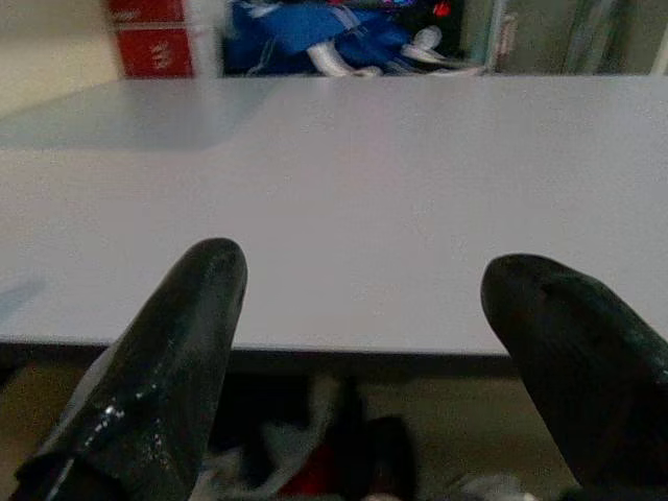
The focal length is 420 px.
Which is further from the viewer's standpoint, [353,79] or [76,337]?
[353,79]

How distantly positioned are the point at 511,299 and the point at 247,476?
59.4 centimetres

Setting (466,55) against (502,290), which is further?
(466,55)

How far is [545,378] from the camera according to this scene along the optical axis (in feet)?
0.262

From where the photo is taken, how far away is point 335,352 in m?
0.212

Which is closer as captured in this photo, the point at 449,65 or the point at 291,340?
the point at 291,340

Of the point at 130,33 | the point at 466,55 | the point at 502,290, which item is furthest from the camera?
the point at 466,55

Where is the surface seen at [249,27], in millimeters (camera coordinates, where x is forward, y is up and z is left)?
(842, 434, 161)

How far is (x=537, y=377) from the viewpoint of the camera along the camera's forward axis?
8.3 cm

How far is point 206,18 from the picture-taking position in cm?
82.2

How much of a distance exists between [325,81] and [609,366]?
79.7 cm

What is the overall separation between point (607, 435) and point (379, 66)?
0.902m

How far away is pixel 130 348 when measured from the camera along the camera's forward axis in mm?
62

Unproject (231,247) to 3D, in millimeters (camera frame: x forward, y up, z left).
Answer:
(95, -1, 22)

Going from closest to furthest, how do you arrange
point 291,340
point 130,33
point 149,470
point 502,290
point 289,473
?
point 149,470 → point 502,290 → point 291,340 → point 289,473 → point 130,33

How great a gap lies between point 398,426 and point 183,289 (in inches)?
30.00

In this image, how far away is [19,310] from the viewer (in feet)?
0.771

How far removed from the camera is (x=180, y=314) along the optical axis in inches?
2.69

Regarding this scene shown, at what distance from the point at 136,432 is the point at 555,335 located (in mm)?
70

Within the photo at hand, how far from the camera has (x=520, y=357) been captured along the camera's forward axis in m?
0.089

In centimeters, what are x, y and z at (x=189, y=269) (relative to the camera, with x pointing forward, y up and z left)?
(8.0, -0.5, 2.7)

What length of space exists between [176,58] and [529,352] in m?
0.880

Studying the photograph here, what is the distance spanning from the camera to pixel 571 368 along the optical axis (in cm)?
7.2
